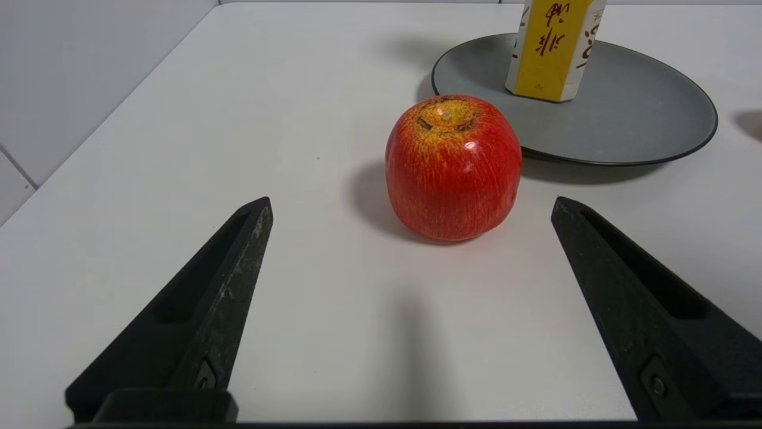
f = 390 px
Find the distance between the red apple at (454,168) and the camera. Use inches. approximately 7.4 inches
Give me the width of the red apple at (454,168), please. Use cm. approximately 7.2 centimetres
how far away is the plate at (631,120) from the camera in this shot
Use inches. approximately 12.3 inches
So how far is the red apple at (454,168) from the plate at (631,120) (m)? approximately 0.217 metres
